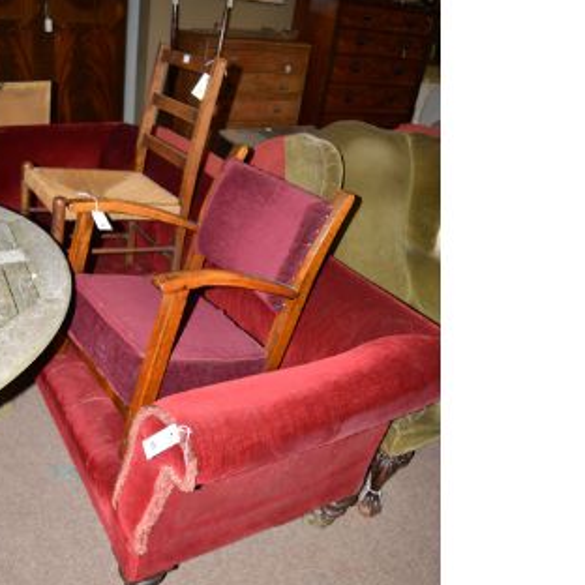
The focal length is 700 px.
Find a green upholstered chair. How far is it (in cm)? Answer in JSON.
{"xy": [379, 237], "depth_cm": 202.0}
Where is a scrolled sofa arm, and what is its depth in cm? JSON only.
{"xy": [270, 420], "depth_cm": 141.4}
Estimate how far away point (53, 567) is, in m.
1.928
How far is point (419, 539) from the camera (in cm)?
218.7
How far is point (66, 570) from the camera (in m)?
1.924
